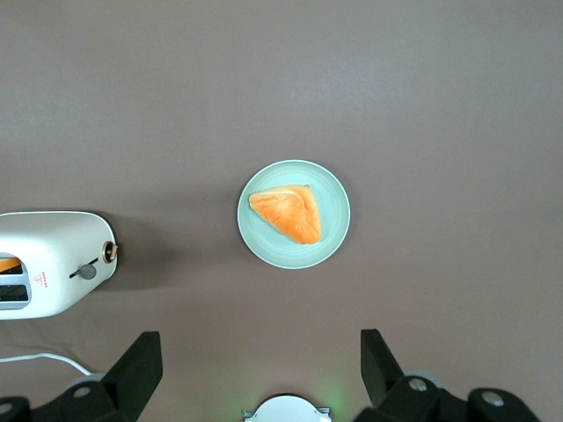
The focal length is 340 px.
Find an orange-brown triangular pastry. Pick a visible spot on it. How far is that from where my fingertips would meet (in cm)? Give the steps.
Where the fingertips would meet: at (264, 328), depth ≈ 15.5 cm
Orange-brown triangular pastry: at (288, 207), depth ≈ 57.0 cm
Forward = object depth - fingertip depth = 57.0 - 15.5 = 41.5 cm
Right of the fingertips ≈ 1.4 cm
Down from the fingertips ≈ -6.1 cm
Distance = sqrt(forward^2 + right^2 + down^2) = sqrt(41.5^2 + 1.4^2 + (-6.1)^2) = 42.0 cm
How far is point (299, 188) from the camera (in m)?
0.591
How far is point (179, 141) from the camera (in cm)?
59.0
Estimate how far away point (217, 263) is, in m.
0.642
